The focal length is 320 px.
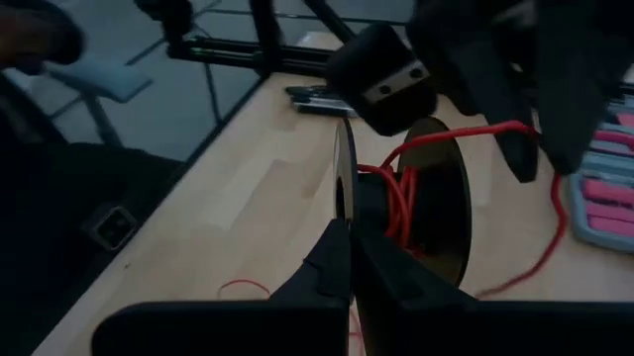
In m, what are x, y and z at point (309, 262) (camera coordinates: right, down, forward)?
(-0.002, 0.019, 0.073)

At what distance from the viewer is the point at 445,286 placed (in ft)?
0.208

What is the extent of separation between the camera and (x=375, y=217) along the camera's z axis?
0.120m

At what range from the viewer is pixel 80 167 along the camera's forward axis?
2.254 ft

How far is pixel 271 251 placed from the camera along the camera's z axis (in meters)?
0.387

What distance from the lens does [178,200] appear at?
454 mm

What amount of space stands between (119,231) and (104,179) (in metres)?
0.336

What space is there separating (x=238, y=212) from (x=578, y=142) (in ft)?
1.263

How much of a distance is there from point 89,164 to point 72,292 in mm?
418

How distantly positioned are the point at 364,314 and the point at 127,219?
0.408 meters

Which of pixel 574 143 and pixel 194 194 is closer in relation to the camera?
pixel 574 143

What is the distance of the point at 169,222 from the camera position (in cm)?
42.9

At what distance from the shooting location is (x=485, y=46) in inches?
5.23

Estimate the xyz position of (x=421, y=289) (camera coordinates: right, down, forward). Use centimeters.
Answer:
(2.0, 2.1, 6.2)

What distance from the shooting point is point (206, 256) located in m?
0.390

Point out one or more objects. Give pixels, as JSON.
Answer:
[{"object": "black spool", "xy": [442, 210]}]

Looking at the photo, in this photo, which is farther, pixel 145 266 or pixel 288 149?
pixel 288 149

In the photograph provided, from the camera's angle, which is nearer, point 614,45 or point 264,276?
point 614,45
